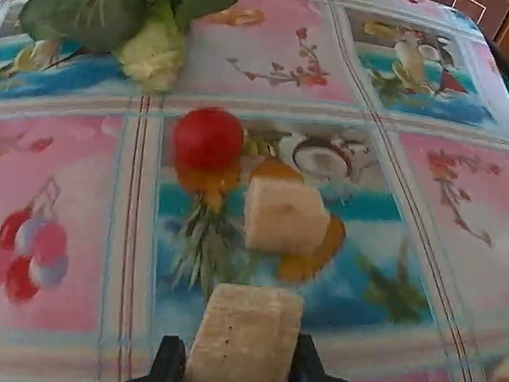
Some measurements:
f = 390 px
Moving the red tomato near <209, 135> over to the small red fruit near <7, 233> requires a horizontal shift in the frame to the left.
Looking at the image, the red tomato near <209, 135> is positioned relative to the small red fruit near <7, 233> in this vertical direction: up.
